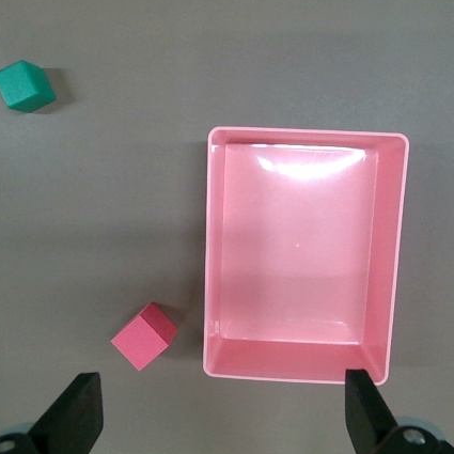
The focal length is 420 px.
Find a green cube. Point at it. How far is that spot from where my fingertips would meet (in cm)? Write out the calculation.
Where the fingertips would meet: pixel (224, 377), depth ~ 16.4 cm
Green cube: pixel (21, 81), depth ~ 54.4 cm
Forward = object depth - fingertip depth = 54.4 - 16.4 = 38.0 cm
Right of the fingertips ~ -29.4 cm
Down from the fingertips ~ -25.3 cm
Distance = sqrt(forward**2 + right**2 + down**2) = sqrt(38.0**2 + (-29.4)**2 + (-25.3)**2) = 54.3 cm
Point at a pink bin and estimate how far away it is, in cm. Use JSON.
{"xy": [304, 206], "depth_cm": 60.2}
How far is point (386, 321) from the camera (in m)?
0.538
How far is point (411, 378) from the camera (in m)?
0.635
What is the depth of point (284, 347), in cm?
61.7
